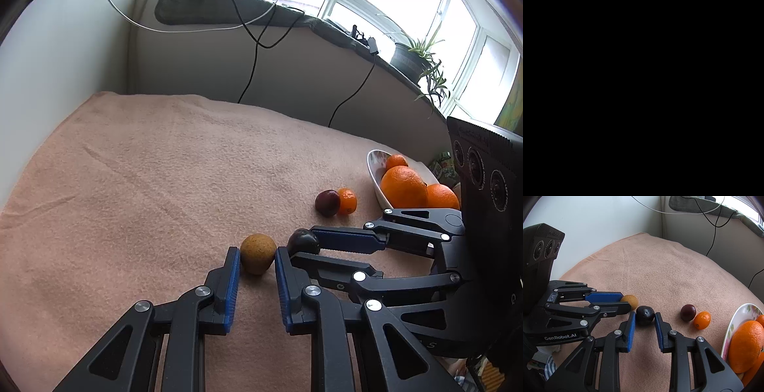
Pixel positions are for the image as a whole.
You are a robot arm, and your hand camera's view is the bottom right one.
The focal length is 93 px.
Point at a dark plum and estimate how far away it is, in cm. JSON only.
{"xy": [645, 317], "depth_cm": 11.1}
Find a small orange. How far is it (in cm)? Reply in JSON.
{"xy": [702, 320], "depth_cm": 9.9}
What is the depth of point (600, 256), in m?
0.253
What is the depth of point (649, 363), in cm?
8.8
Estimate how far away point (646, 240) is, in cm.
28.3
